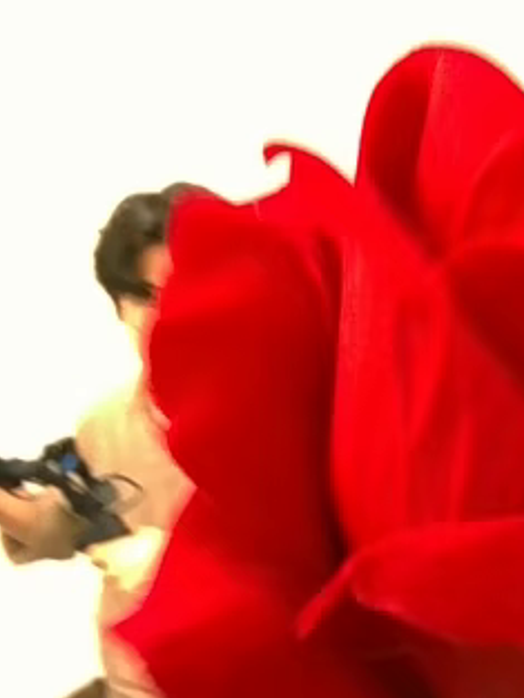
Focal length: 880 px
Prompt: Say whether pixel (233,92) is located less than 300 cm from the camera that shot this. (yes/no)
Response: Yes.

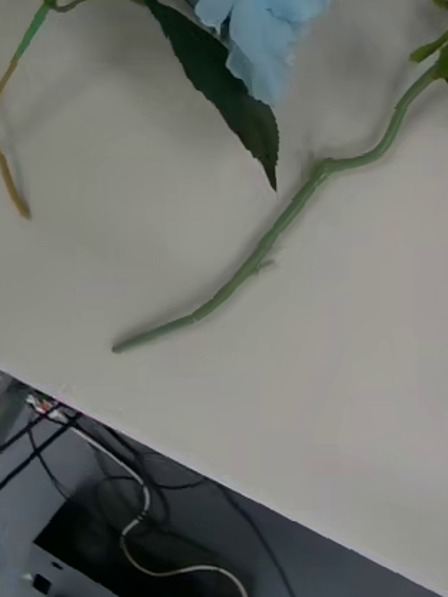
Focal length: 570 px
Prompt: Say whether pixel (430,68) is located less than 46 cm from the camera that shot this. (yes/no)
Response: Yes.

